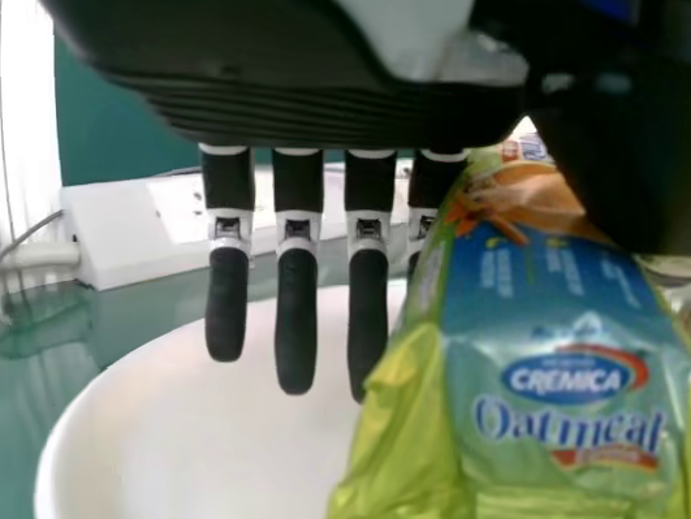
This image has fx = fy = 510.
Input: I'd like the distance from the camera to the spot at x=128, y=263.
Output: 404 mm
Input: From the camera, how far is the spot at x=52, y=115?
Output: 416 mm
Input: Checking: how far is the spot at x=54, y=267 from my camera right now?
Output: 400 mm
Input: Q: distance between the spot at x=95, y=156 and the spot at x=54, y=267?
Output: 115 mm
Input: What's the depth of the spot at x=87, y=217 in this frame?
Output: 409 mm
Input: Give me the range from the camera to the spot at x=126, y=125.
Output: 467 mm
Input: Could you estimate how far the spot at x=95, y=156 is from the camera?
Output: 447 mm
